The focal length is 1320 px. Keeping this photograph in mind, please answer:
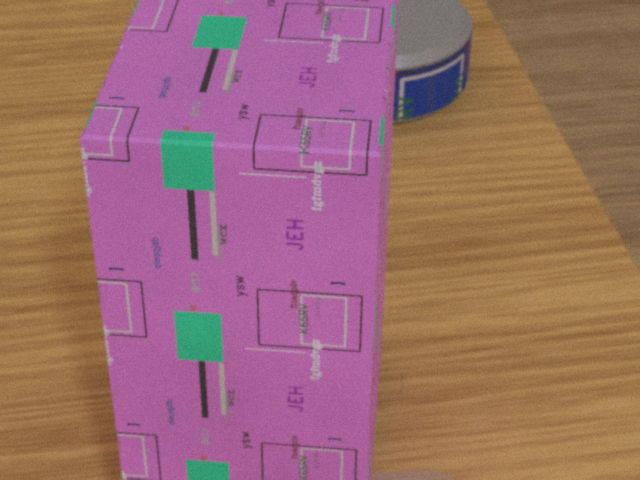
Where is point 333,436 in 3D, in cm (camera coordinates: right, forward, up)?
(0.3, 33.6, -5.0)

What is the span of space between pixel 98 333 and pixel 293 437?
152 mm

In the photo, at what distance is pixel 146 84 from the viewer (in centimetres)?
30.3

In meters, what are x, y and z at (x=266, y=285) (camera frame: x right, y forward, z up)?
(-0.012, 0.307, -0.011)

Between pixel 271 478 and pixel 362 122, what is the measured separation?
4.25 inches

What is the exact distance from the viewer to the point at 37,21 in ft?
2.13

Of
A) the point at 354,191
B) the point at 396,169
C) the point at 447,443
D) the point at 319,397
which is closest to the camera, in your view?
the point at 354,191

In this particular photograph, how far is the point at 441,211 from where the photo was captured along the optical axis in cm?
53.0

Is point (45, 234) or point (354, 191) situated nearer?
point (354, 191)

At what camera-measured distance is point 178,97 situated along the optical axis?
0.979ft

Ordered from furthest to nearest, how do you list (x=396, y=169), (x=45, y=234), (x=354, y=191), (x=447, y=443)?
(x=396, y=169) > (x=45, y=234) > (x=447, y=443) > (x=354, y=191)

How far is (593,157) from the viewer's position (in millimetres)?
2071

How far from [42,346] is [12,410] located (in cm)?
3.2

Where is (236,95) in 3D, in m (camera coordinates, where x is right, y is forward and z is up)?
(-0.019, 0.299, 0.033)

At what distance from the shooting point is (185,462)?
0.35m

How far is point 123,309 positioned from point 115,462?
12.2 centimetres

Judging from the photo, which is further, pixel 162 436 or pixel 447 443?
pixel 447 443

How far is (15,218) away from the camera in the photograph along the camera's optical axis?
0.52 m

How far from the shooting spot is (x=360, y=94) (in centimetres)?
30.0

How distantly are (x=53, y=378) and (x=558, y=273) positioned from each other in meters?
0.19

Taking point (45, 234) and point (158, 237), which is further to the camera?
point (45, 234)

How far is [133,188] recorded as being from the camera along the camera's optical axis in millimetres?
293

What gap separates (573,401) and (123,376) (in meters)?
0.18
